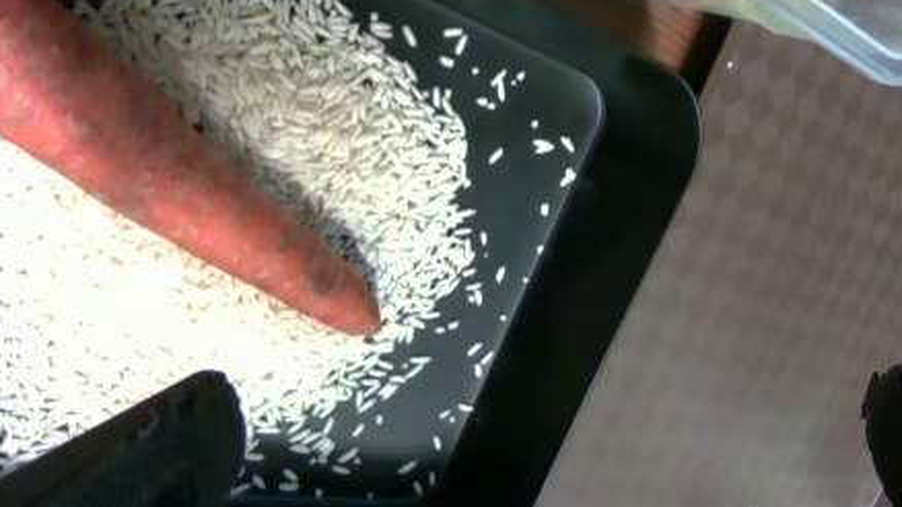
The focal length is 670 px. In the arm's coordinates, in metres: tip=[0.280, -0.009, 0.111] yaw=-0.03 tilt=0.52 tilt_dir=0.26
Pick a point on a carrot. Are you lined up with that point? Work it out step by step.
Carrot: at (1, 50)
Going straight down, the gripper lands at: (348, 173)
Error right in the picture ≈ -0.068 m
Error up in the picture ≈ 0.043 m
Picture right, in the arm's axes = (cos(yaw), sin(yaw)) = (cos(-0.03), sin(-0.03)) = (1.000, -0.030)
Picture up, in the arm's axes = (-sin(yaw), cos(yaw)) = (0.030, 1.000)
Move = error right × picture right + error up × picture up = -0.068 × (1.000, -0.030) + 0.043 × (0.030, 1.000) = (-0.067, 0.045) m
New position = tip + move = (0.280, -0.009) + (-0.067, 0.045) = (0.213, 0.036) m
Length of the move = √((-0.067)² + 0.045²) = 0.081 m
Lined up (within 0.02 m)? 0.081 ≥ 0.02, so no
